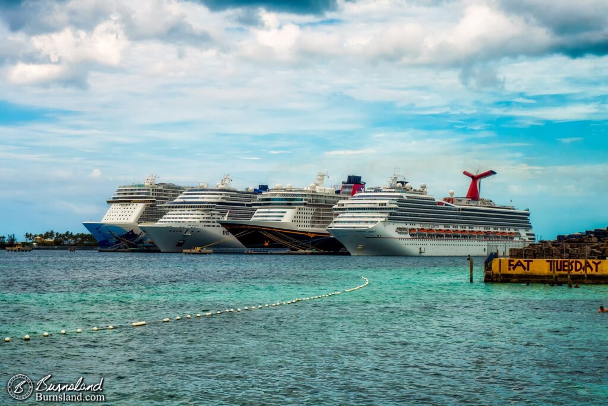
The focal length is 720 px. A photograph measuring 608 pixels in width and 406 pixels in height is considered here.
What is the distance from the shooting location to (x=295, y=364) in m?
22.8

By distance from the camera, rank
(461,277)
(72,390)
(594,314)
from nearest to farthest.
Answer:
(72,390)
(594,314)
(461,277)

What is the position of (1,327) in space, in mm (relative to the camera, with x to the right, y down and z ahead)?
(-12970, 5320, 30703)

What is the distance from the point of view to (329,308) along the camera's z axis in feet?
126

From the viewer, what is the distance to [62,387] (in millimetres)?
19344

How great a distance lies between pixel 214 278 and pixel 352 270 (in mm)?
19041

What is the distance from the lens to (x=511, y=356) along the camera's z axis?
2372 centimetres

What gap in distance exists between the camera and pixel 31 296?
45688 mm

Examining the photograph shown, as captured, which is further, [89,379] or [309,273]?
[309,273]

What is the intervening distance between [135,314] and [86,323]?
3.71 m

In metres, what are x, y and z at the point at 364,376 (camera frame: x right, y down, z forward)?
(1.76, 5.05, 20.86)

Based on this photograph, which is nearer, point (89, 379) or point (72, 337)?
point (89, 379)

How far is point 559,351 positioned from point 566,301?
17.5 metres

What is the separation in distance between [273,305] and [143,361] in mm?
16647

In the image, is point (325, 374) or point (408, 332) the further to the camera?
point (408, 332)

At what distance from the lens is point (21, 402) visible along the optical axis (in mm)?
17906

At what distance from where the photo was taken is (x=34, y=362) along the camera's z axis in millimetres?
23000

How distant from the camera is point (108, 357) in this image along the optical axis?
23.8m

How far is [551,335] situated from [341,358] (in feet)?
31.9

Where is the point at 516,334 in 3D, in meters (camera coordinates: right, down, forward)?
(8.47, 5.24, 28.48)

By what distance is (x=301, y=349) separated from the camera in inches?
1001

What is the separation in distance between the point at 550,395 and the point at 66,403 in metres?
12.4

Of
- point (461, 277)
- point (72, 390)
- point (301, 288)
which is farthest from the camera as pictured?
point (461, 277)
